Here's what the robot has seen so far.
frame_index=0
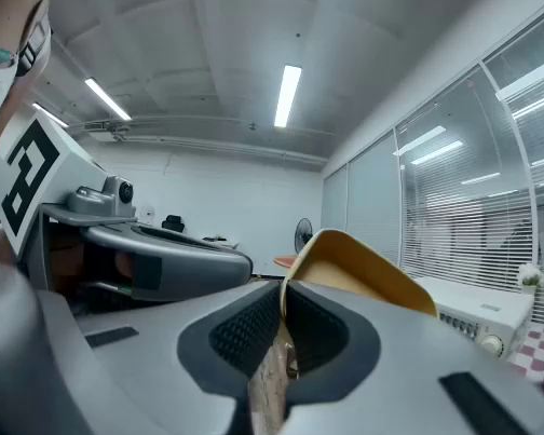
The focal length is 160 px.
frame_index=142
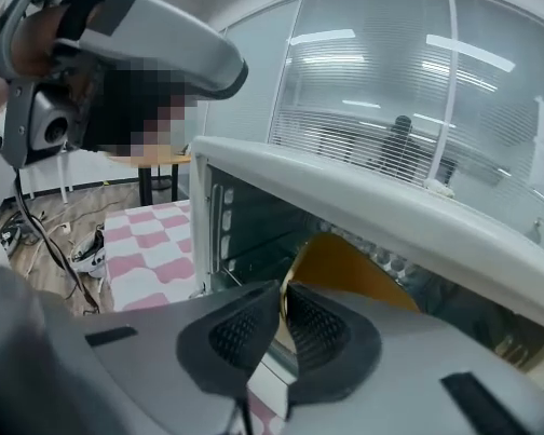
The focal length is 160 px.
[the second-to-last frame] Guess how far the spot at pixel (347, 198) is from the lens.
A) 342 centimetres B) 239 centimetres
B
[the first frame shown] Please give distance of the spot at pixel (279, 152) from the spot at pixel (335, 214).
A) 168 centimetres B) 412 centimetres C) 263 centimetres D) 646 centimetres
A
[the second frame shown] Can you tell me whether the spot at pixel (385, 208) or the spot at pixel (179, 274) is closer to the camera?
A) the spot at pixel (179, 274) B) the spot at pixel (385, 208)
B
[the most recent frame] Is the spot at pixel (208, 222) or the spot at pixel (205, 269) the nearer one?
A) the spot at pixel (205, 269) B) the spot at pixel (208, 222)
B
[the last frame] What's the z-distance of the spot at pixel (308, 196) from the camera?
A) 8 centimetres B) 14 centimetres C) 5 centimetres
A
